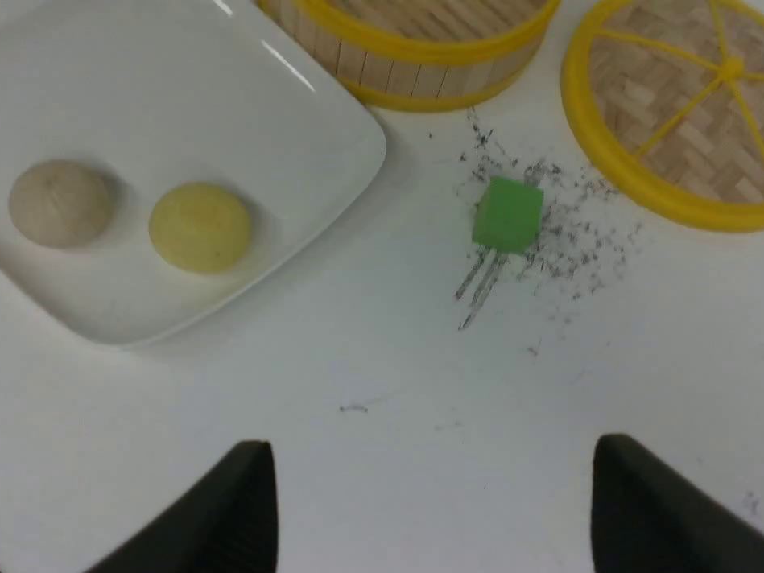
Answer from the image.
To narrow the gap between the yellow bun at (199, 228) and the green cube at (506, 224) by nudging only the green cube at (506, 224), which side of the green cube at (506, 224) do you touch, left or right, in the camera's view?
Right.
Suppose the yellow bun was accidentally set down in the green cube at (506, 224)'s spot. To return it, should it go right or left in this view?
Left.
